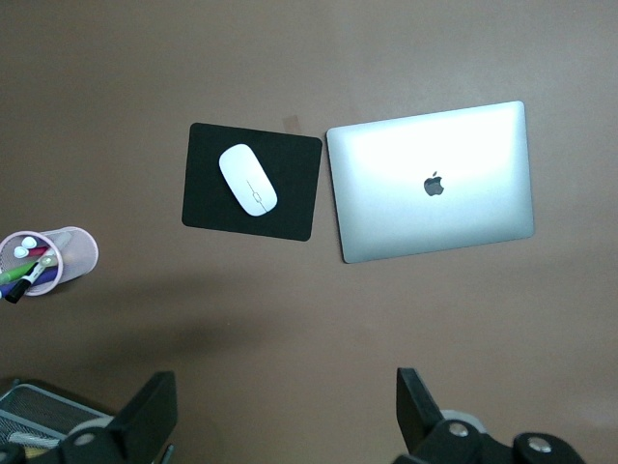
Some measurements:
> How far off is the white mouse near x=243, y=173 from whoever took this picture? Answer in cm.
56.5 centimetres
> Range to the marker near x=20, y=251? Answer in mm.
482 millimetres
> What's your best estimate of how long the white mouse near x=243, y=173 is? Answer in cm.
11.1 centimetres
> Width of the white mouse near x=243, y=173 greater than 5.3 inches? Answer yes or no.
no
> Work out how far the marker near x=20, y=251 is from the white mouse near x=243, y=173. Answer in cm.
31.0 centimetres
